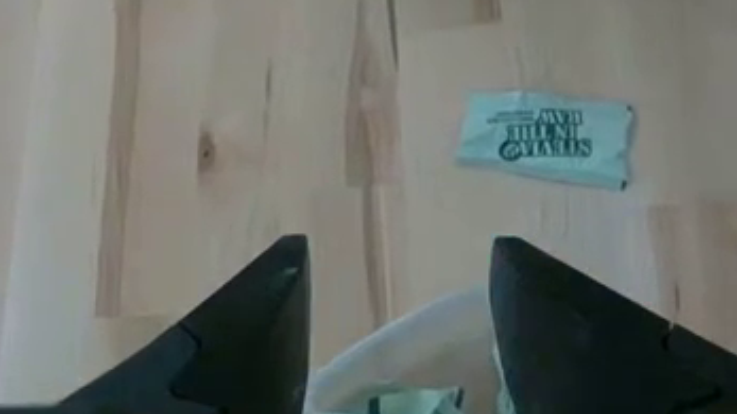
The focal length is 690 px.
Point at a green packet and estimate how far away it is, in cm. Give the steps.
Location: (542, 136)
Edges: (463, 125), (627, 147)
Apparent size = √((627 - 463)² + (147 - 125)²) = 165 px
Physical size ≈ 6.0 cm
Distance = focal length × physical size / apparent size = 690 × 6.0 / 165 = 25.1 cm
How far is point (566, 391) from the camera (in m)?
0.078
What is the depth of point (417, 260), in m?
0.259
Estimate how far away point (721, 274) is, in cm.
23.3
